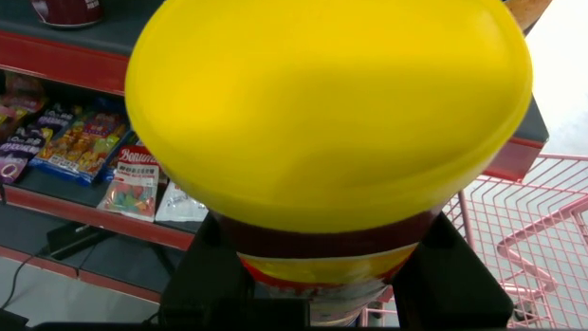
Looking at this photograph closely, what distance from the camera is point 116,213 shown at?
0.65 m

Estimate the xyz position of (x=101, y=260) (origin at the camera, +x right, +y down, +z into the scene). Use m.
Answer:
(-0.612, 0.303, 0.984)

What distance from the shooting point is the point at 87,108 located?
2.610 ft

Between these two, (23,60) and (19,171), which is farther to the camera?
(19,171)

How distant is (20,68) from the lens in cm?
33.6

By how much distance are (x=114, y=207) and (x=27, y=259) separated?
60.8cm

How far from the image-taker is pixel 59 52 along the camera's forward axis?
1.038ft

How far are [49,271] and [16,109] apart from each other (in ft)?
1.80

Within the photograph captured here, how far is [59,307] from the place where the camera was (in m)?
0.97

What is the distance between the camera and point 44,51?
319mm

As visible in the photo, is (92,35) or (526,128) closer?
(526,128)

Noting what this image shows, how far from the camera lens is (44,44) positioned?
0.32m

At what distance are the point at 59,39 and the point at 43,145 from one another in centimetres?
55.2

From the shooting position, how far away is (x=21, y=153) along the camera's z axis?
2.335 feet

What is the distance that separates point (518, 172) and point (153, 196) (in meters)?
0.63

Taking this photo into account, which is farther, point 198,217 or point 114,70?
point 198,217

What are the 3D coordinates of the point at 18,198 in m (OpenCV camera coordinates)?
(-0.613, 0.074, 0.685)
